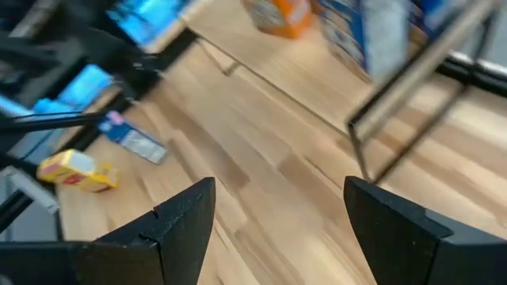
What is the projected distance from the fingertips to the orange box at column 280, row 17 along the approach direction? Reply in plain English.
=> For the fingertips to be even with the orange box at column 280, row 17, the arm must advance 24.7 cm.
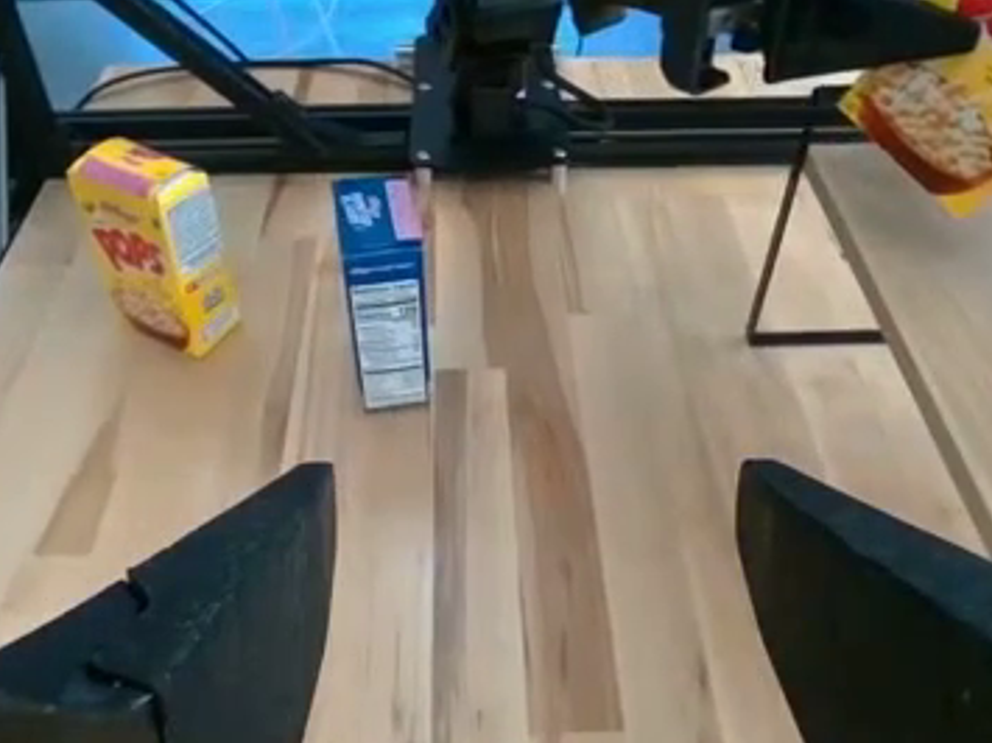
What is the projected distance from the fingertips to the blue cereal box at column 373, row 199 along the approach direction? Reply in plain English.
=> For the fingertips to be even with the blue cereal box at column 373, row 199, the arm must advance 39.7 cm.
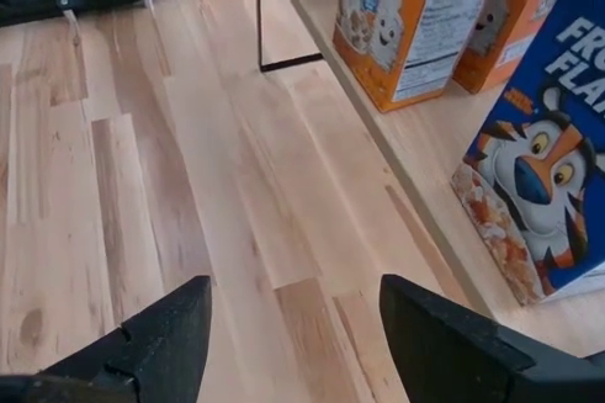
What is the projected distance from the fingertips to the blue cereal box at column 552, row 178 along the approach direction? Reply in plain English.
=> For the fingertips to be even with the blue cereal box at column 552, row 178, the arm must advance 4.4 cm.
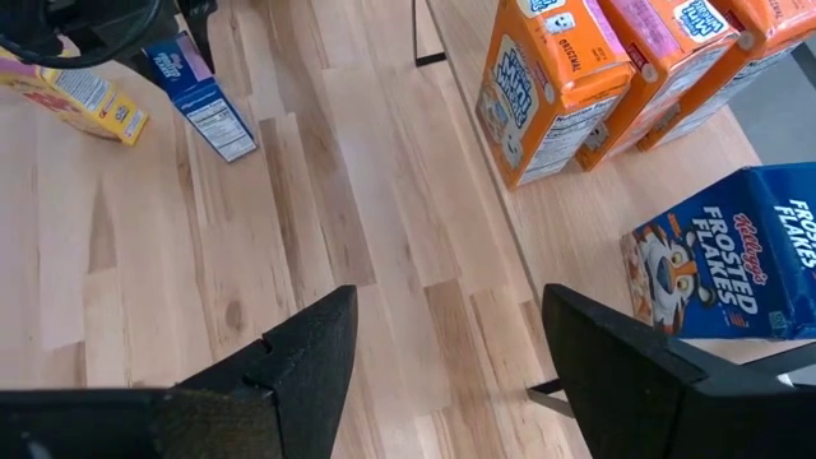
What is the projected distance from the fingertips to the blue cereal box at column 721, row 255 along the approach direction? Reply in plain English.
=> For the fingertips to be even with the blue cereal box at column 721, row 255, the arm must advance 8.6 cm.
